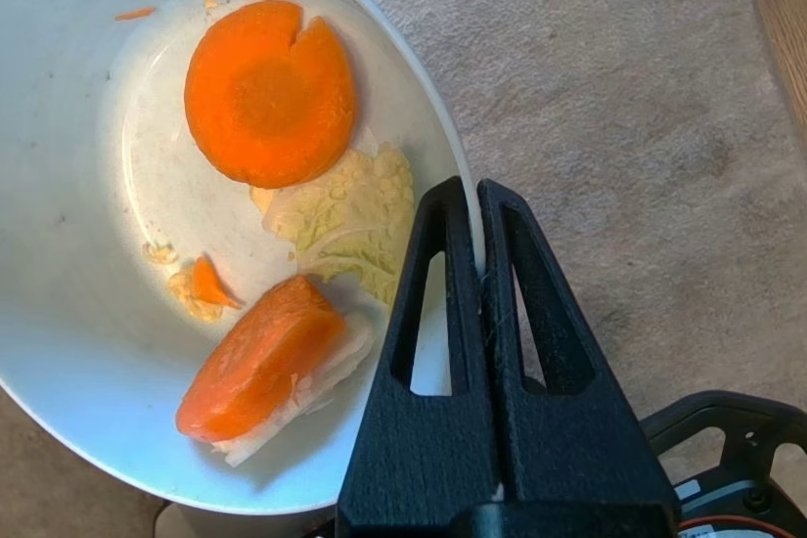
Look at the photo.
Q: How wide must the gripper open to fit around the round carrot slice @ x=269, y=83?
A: 4.0 centimeters.
